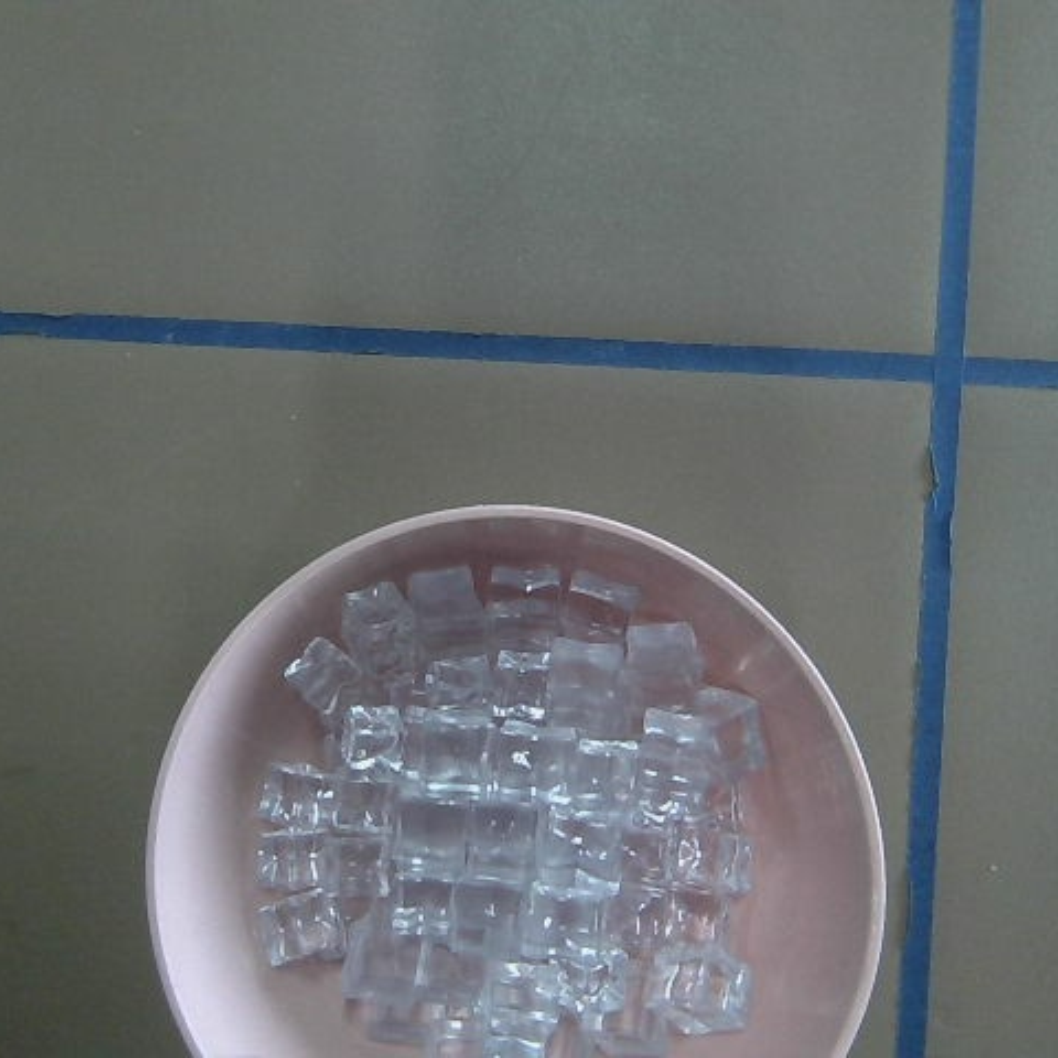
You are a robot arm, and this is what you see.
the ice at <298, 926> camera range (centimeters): 33.2
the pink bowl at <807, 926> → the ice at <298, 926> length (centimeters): 16.0
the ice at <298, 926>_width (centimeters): 2.7
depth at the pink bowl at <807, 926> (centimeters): 30.6
